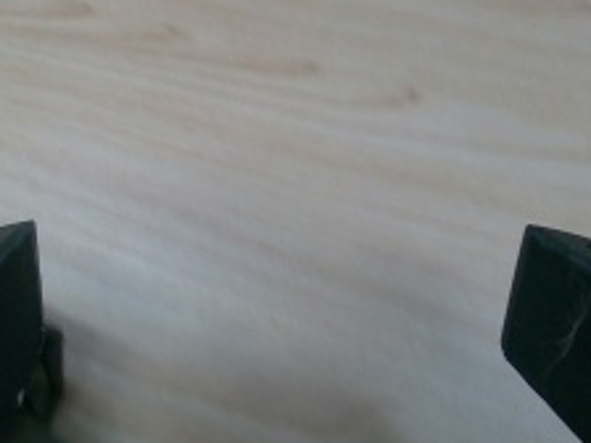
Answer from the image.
Input: Estimate how far from the lens point column 228, row 201 is. In cm, please.
Output: Point column 228, row 201 sits about 15.8 cm away.
Input: How far apart, point to point, are point column 30, row 185 and point column 573, row 222, in cm?
Output: I get 14.9 cm.
Input: How far does point column 349, row 193 lie from the point of view of this shot, in cm?
Output: 16.2 cm or so.
Input: quick check: point column 40, row 257 or point column 431, row 14 closer to cam?
Output: Point column 40, row 257, by the look of it.
Input: Tell me the distance between the camera and point column 573, row 222. In cm, please.
Output: That's 16.3 cm.
Input: Is it more than 30 cm from the camera to point column 30, row 185?
Output: Nope.
Input: depth from camera for point column 43, row 146
In cm, please.
Output: Looks like 16.3 cm.
